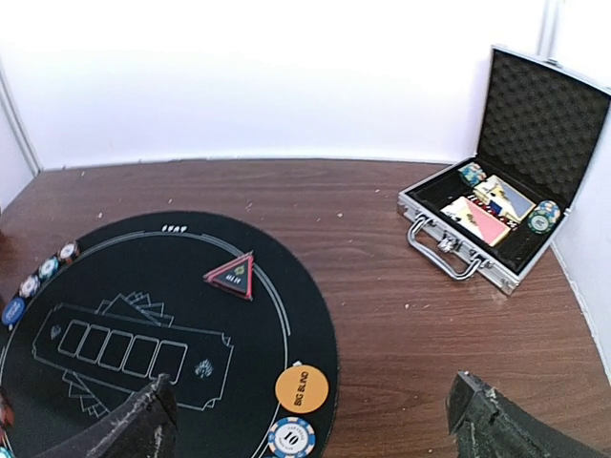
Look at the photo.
camera distance: the spot at (566, 55) less than the spot at (508, 391)?
No.
camera distance: the spot at (261, 230) less than the spot at (57, 393)?
No.
camera distance: the spot at (172, 428) less than the spot at (293, 114)?
Yes.
